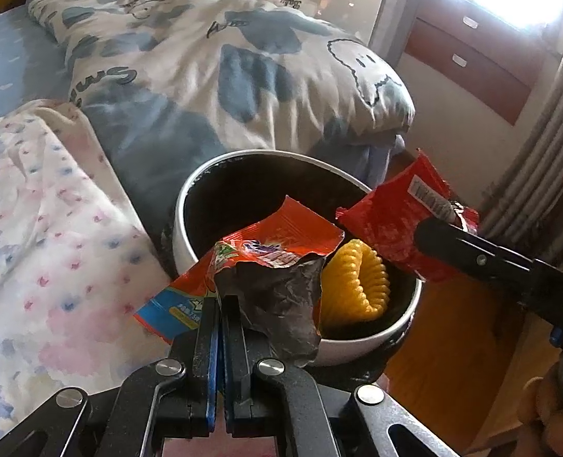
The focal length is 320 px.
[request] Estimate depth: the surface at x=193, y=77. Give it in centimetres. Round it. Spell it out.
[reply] Thirty-six centimetres
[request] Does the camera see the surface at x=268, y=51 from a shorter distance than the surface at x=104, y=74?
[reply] No
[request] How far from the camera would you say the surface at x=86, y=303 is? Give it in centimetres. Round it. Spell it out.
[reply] Seventeen centimetres
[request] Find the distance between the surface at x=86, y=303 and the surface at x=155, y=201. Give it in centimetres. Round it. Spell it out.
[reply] Fourteen centimetres
